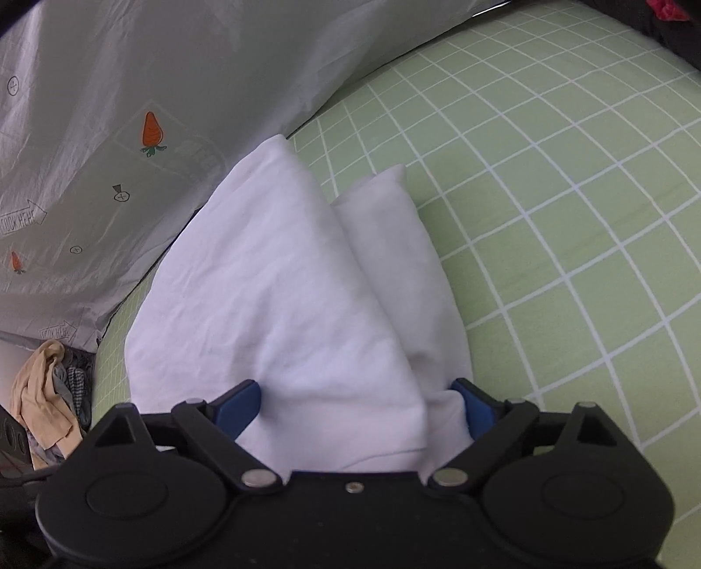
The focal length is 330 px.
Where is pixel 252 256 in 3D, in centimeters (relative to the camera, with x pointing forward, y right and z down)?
(14.5, -4.8, -2.2)

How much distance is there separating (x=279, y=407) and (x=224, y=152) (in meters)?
0.386

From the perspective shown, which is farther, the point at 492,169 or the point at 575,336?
the point at 492,169

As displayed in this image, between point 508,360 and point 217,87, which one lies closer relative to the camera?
point 508,360

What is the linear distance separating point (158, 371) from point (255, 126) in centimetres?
33.3

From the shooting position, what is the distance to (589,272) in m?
0.135

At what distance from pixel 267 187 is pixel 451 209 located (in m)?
0.116

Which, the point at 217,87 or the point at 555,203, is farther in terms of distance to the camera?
the point at 217,87

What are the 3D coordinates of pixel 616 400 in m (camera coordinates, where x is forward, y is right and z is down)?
(0.107, 0.117, 0.044)

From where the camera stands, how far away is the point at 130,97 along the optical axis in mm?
253

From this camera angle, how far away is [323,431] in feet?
0.388

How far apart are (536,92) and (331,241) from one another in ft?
0.715

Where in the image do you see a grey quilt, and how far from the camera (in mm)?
(131, 109), 268 mm

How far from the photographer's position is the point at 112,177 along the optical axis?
0.343 meters

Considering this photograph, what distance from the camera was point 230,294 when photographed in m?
0.147

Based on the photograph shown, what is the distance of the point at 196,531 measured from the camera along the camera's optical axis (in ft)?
0.125

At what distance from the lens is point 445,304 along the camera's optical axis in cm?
14.3

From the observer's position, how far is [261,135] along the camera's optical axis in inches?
14.71
